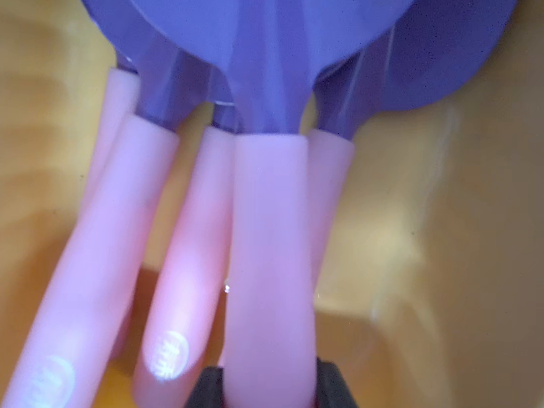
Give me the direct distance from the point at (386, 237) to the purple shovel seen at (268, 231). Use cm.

Around 7.8 cm, point to point.

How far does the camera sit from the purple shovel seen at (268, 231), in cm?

Close to 7.7 cm.

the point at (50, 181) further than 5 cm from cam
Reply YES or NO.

YES.

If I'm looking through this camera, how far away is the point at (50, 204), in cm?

I'd say 12.7 cm.

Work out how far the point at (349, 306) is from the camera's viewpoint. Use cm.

It's roughly 14.6 cm from the lens.

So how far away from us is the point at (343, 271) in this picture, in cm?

I'd estimate 14.3 cm.

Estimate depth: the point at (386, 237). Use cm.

13.9 cm, roughly.

